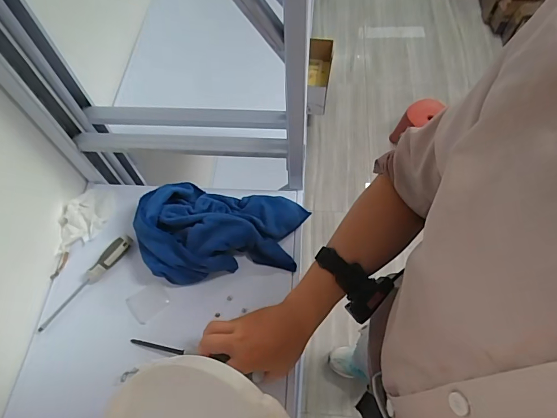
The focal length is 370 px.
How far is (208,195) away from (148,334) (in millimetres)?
237

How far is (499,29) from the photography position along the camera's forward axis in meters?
2.187

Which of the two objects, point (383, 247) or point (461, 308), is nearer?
point (461, 308)

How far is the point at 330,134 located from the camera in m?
1.919

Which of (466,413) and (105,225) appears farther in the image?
(105,225)

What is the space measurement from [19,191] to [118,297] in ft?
0.766

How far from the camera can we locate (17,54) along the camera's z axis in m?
0.494

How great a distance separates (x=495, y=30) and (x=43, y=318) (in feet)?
8.675

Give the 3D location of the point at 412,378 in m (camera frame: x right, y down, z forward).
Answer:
(0.116, 0.147, 0.323)

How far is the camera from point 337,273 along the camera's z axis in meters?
0.472

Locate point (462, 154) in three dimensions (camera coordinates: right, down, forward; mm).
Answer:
(136, -40, 276)

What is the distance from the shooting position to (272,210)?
0.620 meters

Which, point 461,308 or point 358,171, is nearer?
point 461,308

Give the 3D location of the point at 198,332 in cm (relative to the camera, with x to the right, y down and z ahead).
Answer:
(-11.9, 18.5, 55.8)

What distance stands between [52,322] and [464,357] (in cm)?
58.3

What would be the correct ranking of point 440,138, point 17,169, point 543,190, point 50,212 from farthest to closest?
1. point 50,212
2. point 17,169
3. point 440,138
4. point 543,190

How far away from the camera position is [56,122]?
0.586 metres

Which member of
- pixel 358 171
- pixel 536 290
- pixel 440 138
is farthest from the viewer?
pixel 358 171

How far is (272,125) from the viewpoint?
0.632 metres

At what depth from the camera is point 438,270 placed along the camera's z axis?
0.914ft

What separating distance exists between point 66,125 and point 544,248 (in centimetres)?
65.2

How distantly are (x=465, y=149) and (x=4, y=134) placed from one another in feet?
1.986

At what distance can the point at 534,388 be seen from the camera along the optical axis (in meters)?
0.202
